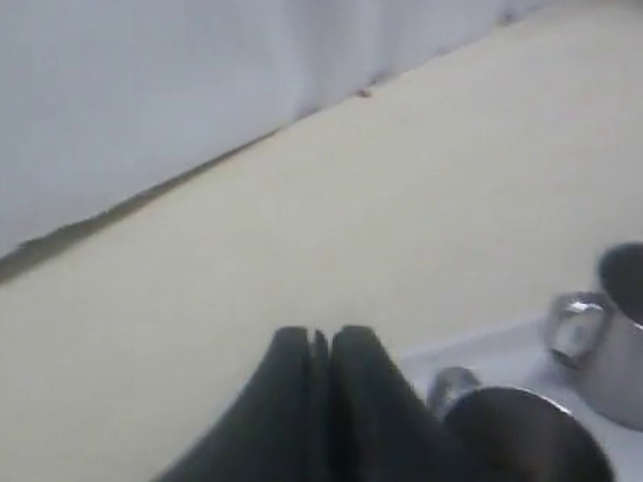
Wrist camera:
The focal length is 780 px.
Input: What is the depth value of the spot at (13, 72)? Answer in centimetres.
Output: 43.3
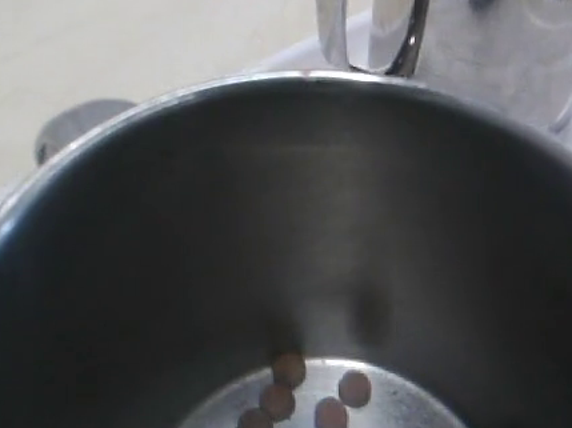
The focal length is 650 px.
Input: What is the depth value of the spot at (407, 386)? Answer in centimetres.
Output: 8.1
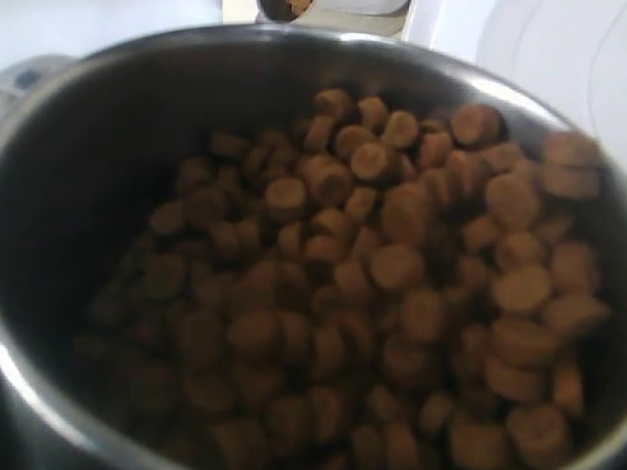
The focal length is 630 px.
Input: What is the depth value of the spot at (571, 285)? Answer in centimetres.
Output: 8.7
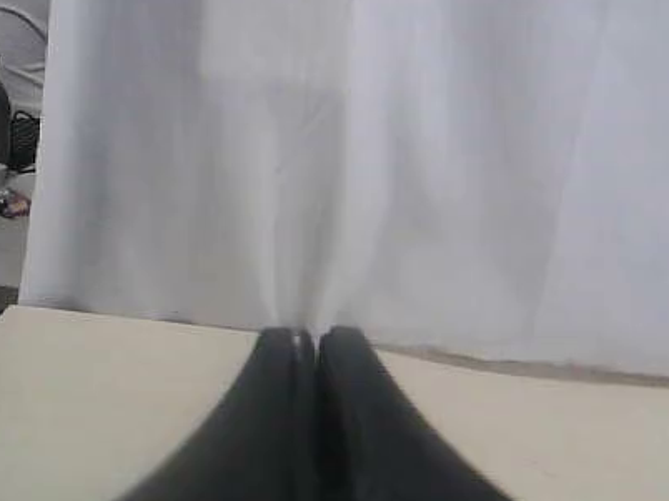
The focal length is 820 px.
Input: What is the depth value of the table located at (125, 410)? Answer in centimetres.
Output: 58.3
